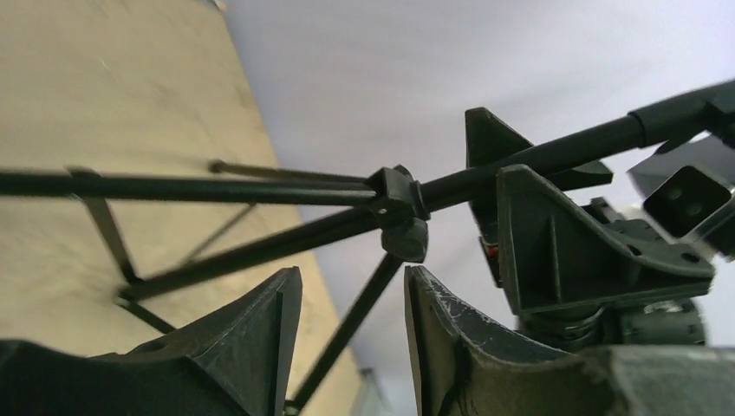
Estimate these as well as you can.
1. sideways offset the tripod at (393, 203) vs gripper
right: 2.0 cm
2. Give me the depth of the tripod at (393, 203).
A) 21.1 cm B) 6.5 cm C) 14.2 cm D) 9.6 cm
A
